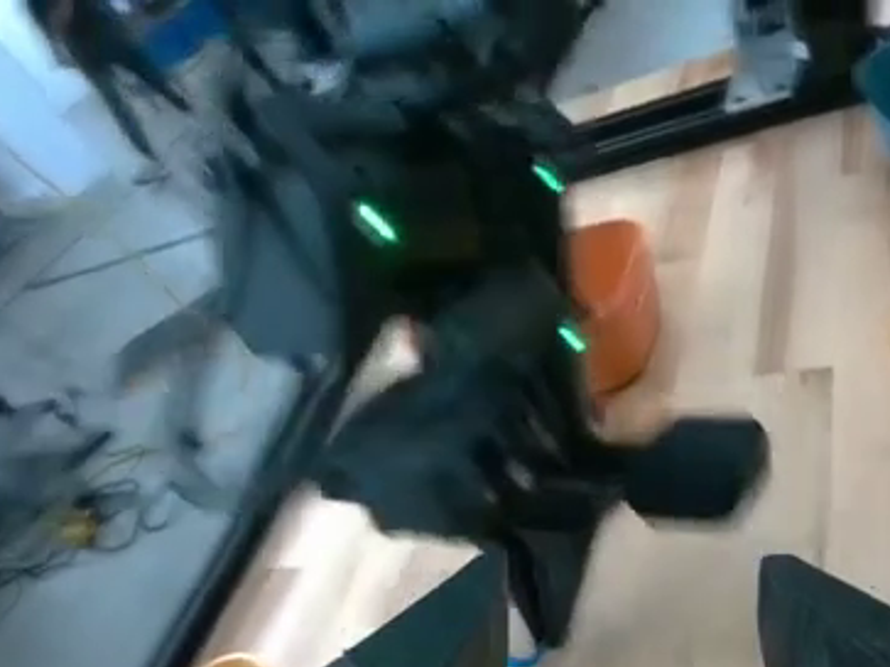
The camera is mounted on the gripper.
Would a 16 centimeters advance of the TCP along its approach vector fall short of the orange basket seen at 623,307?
Yes.

